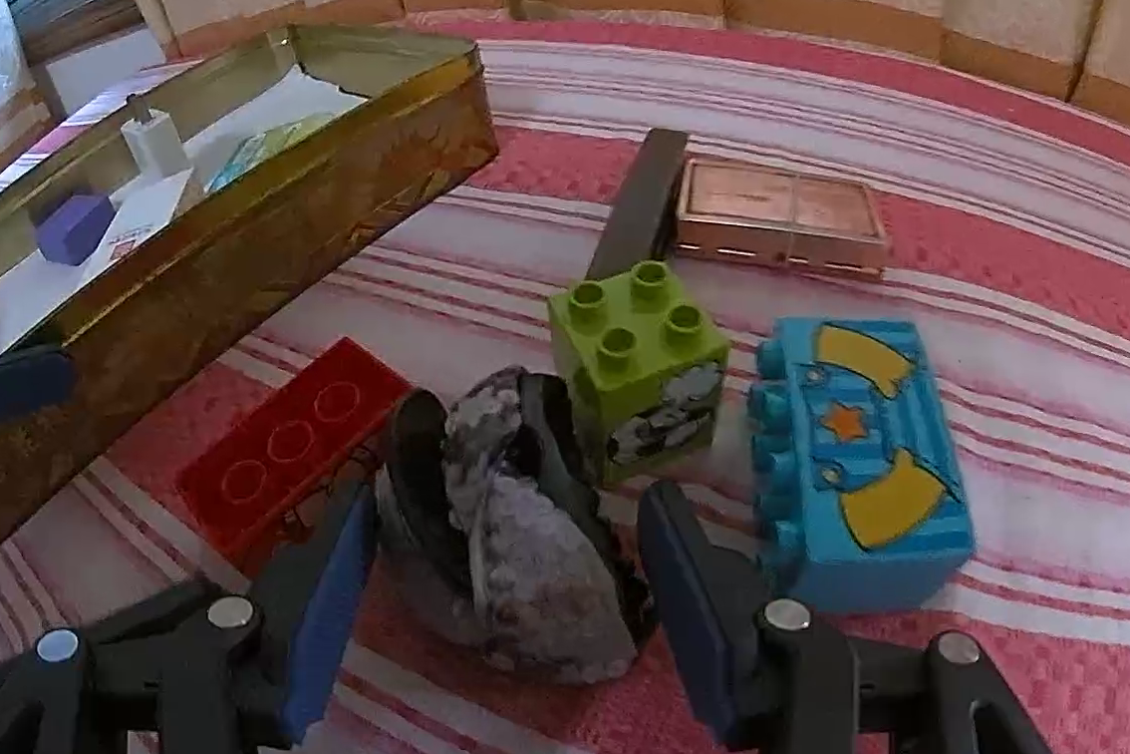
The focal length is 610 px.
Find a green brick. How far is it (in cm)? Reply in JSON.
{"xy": [638, 353], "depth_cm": 12.6}
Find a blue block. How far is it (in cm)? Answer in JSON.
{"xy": [859, 502], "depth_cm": 9.9}
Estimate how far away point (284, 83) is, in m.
0.358
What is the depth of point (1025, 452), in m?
0.124
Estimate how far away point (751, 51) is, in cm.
32.0
